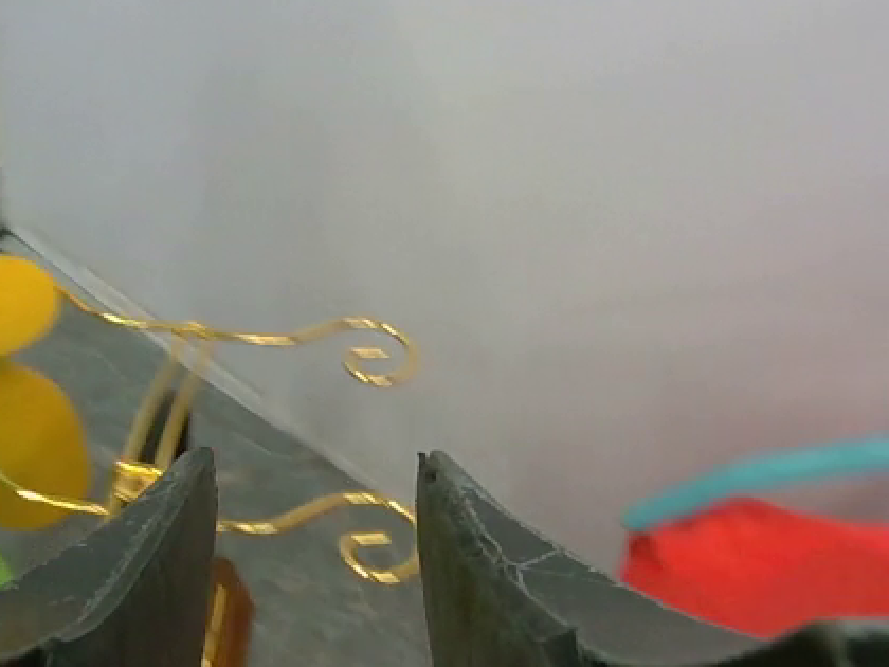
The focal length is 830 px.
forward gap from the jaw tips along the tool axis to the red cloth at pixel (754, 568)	4.7 cm
